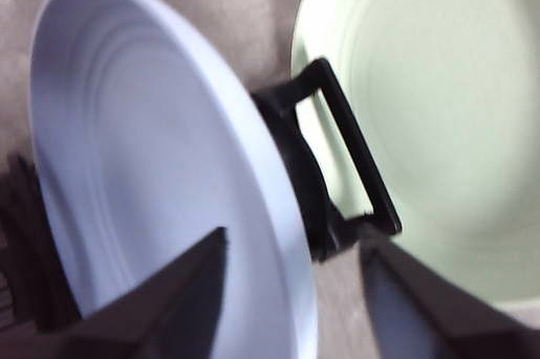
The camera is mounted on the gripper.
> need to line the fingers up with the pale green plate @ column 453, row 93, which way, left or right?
right
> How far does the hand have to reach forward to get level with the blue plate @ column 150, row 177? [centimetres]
9
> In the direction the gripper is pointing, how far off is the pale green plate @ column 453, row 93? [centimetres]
13
